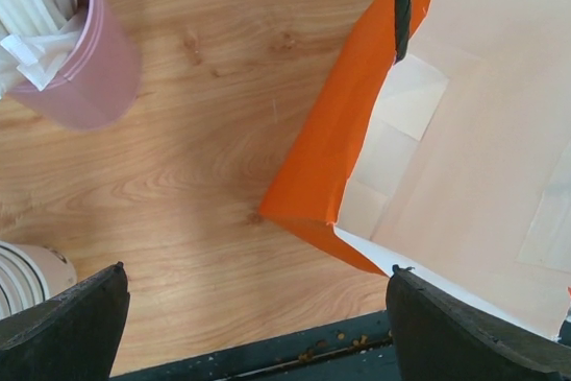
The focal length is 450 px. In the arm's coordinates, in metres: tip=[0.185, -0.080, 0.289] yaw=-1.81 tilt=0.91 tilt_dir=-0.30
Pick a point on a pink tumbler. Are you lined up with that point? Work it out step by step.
Pink tumbler: at (89, 96)
Where the gripper would land if lowered straight down: (234, 244)
Gap right in the picture ~ -0.110 m
Gap up in the picture ~ 0.109 m
Picture right, in the arm's axes = (cos(yaw), sin(yaw)) = (cos(-1.81), sin(-1.81)) = (-0.237, -0.972)
Picture up, in the arm's axes = (-sin(yaw), cos(yaw)) = (0.972, -0.237)
Move = gap right * picture right + gap up * picture up = -0.110 * (-0.237, -0.972) + 0.109 * (0.972, -0.237) = (0.132, 0.081) m
New position = tip + move = (0.185, -0.080) + (0.132, 0.081) = (0.317, 0.001) m
Length of the move = sqrt(0.132**2 + 0.081**2) = 0.155 m
Lined up (within 0.02 m)? 0.155 >= 0.02, so no
